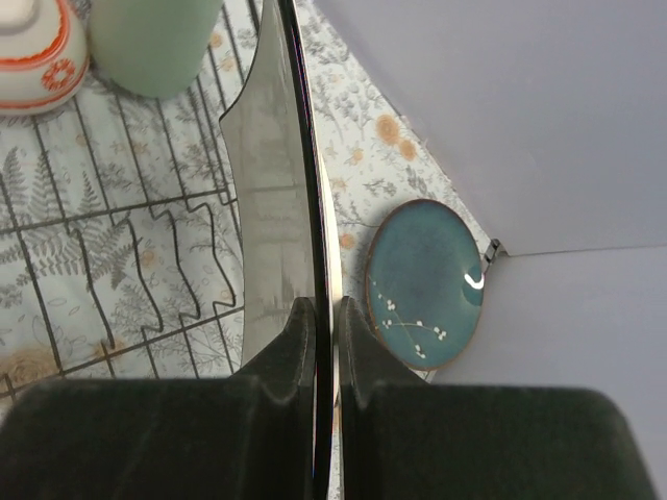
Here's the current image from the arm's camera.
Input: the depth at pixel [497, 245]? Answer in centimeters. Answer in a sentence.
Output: The range from the camera to pixel [497, 245] is 66.6 cm.
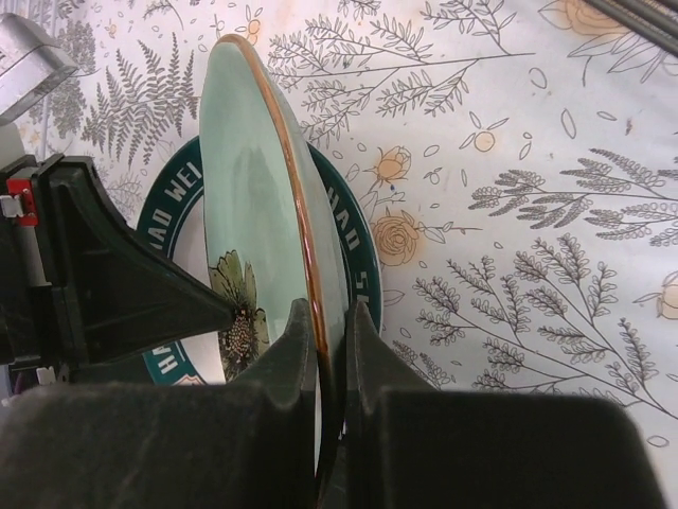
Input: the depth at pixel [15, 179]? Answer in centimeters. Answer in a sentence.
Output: The range from the camera to pixel [15, 179] is 16.6 cm.
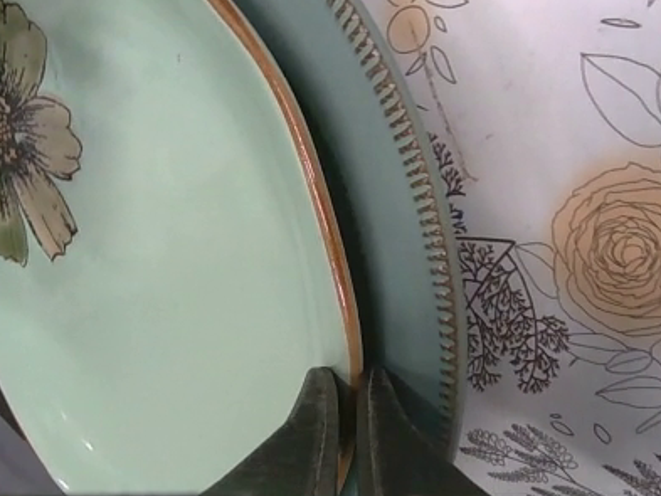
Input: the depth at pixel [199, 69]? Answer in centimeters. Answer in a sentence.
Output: The range from the camera to pixel [199, 69] is 16.7 cm.
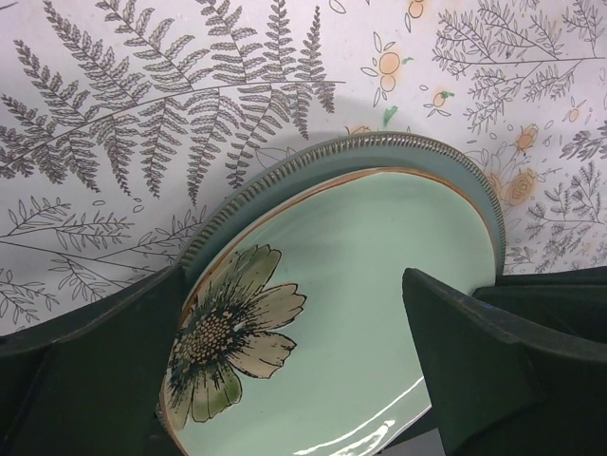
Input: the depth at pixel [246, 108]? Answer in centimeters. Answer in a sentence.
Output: The range from the camera to pixel [246, 108] is 17.8 cm.
